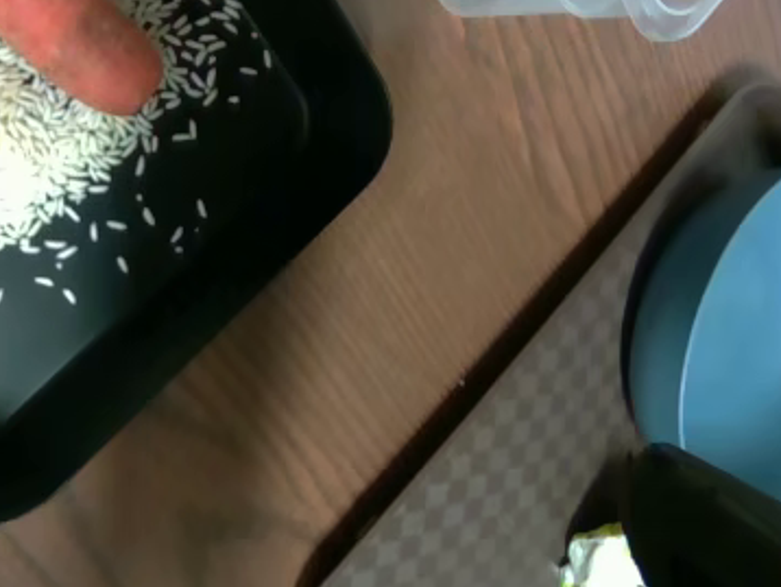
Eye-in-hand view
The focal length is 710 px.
Mirror this picture across its horizontal midline: is the black tray located at [27, 411] now right or left of centre?
Left
After a vertical flip (top swapped with bottom), which half of the image would the part of the black tray located at [27, 411] be in, right or left?
Left
